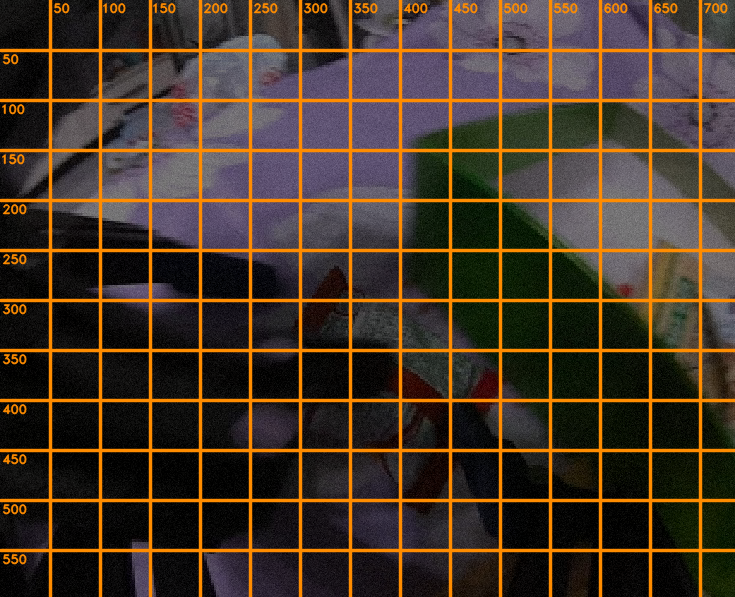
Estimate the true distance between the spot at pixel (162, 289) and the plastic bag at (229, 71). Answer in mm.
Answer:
591
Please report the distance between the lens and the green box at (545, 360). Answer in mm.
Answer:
96
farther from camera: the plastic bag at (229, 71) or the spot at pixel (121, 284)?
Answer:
plastic bag at (229, 71)
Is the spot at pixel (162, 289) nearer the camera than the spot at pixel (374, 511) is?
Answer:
nope
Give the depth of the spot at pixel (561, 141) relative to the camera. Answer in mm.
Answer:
150
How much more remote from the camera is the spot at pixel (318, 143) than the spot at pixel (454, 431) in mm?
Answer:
126
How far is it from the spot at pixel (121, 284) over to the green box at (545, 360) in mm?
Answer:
148
